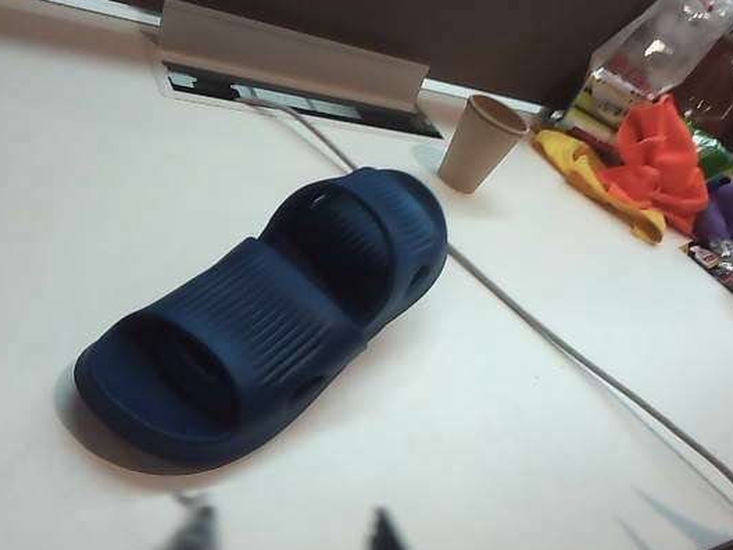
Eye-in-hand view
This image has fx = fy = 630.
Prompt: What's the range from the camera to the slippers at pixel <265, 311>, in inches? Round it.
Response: 15

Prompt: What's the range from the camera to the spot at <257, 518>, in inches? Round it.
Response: 14

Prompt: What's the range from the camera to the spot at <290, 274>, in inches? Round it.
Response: 16

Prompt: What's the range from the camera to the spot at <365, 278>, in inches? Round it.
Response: 17

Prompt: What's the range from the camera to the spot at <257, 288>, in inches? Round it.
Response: 15

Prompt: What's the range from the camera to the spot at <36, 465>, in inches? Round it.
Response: 13

